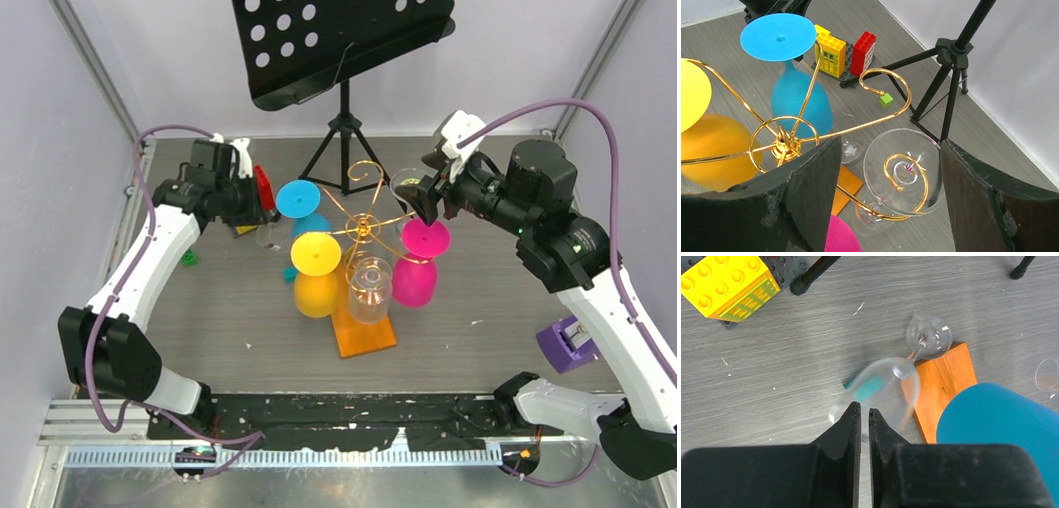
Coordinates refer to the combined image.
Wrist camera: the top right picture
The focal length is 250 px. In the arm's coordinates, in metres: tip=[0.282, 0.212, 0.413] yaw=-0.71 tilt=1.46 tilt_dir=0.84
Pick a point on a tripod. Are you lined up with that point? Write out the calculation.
Tripod: pixel (954, 55)
Where the gripper would land if lowered vertically: (871, 176)
Offset right in the picture: about 0.132 m
Offset up in the picture: about 0.230 m
Picture right, in the arm's axes = (cos(yaw), sin(yaw)) = (cos(-0.71), sin(-0.71)) = (0.758, -0.652)
Picture up, in the arm's axes = (-sin(yaw), cos(yaw)) = (0.652, 0.758)
Move = offset right * picture right + offset up * picture up = 0.132 * (0.758, -0.652) + 0.230 * (0.652, 0.758) = (0.250, 0.088) m
Target = tip + move = (0.282, 0.212) + (0.250, 0.088) = (0.532, 0.300) m
Distance to move = sqrt(0.250^2 + 0.088^2) = 0.265 m
Lined up (within 0.02 m)? 0.265 >= 0.02, so no
